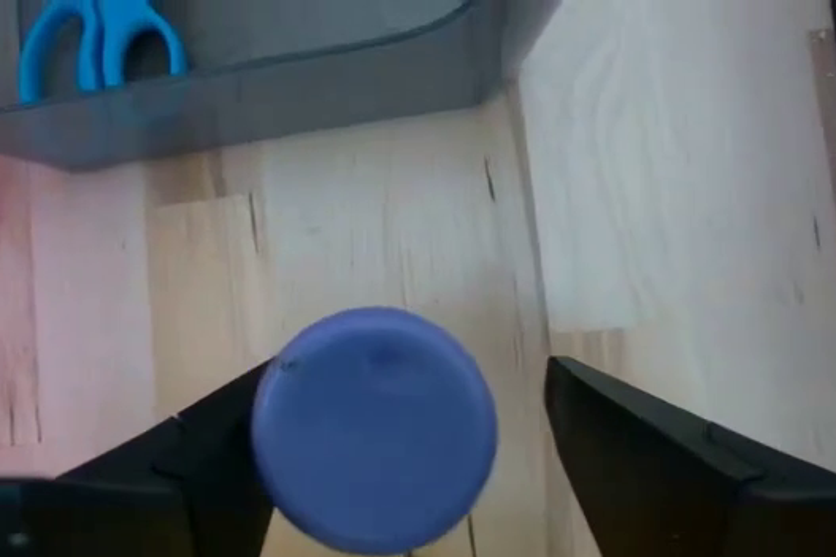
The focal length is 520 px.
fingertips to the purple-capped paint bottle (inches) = 1.6
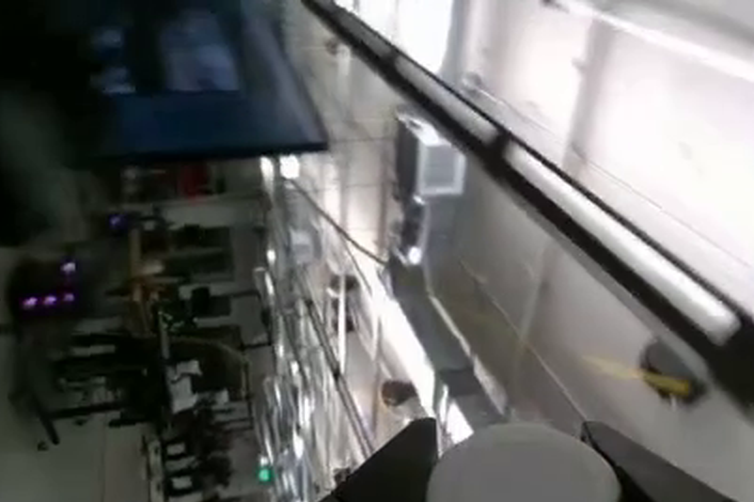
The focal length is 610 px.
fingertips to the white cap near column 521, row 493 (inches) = 1.0
